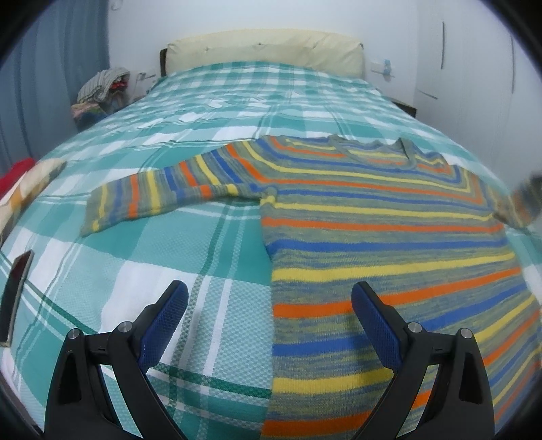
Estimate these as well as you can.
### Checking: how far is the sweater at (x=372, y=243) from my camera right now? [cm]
~16.2 centimetres

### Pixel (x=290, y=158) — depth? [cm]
~27.5 centimetres

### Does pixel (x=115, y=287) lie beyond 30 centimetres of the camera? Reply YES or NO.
NO

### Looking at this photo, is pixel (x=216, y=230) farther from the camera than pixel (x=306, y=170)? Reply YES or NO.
NO

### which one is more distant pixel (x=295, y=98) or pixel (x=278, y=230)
Pixel (x=295, y=98)

